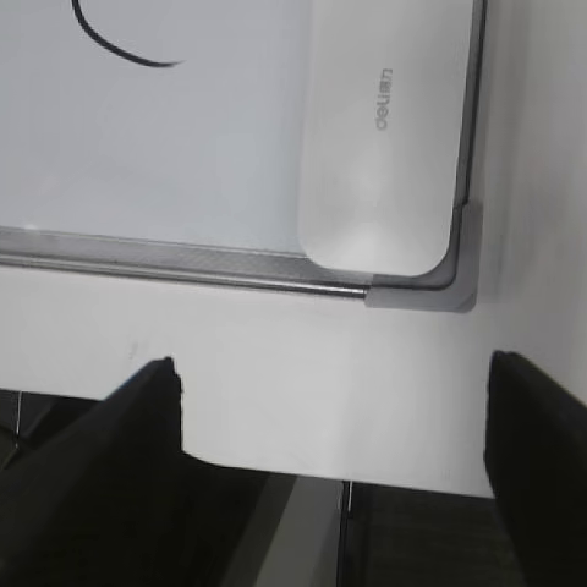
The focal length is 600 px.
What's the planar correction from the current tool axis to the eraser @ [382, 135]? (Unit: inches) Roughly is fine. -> To line the gripper up with the eraser @ [382, 135] in its own frame, it should move 1 in right and 1 in up.
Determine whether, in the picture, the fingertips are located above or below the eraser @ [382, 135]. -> The fingertips appear below the eraser @ [382, 135] in the picture.
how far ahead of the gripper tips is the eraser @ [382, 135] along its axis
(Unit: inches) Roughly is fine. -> The eraser @ [382, 135] lies ahead of the gripper tips, along the gripper axis, by 5 in.
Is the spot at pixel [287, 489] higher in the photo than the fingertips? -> No.
